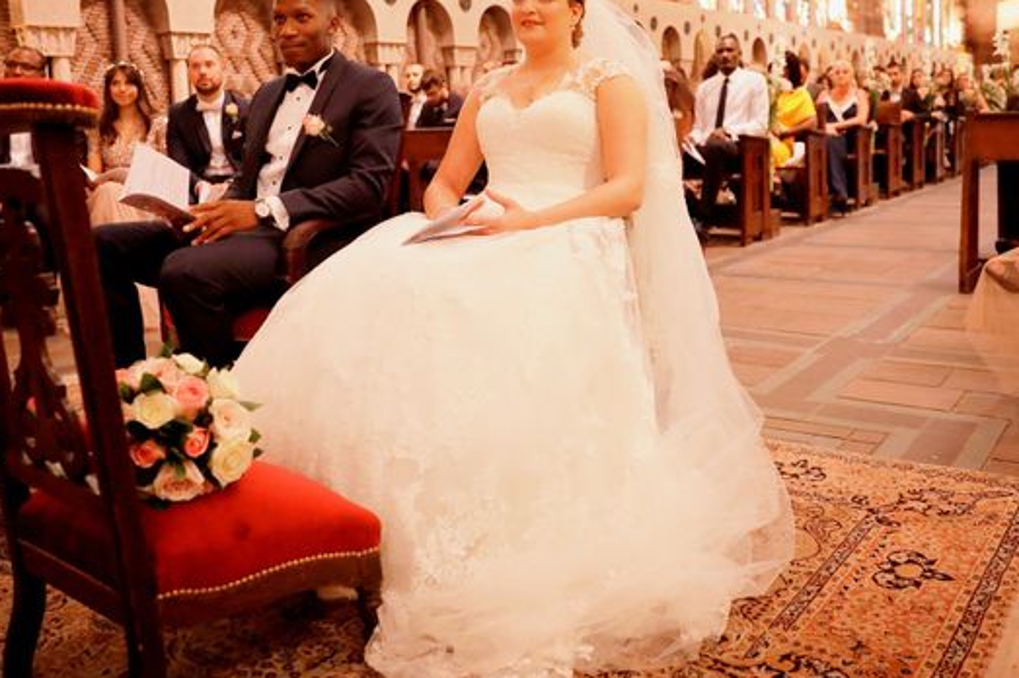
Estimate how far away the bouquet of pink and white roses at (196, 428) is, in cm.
158.1
